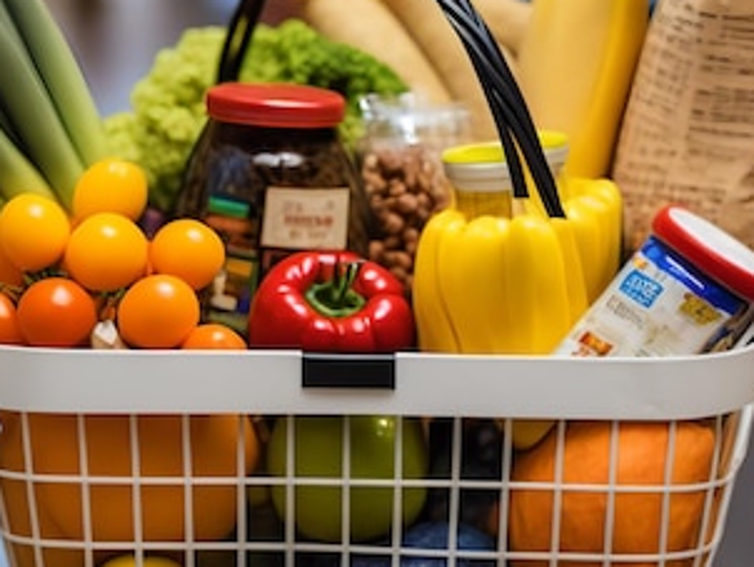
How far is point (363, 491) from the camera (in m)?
0.76
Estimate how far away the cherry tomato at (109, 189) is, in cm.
83.4
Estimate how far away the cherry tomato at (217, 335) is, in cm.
76.3
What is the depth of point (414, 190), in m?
0.96
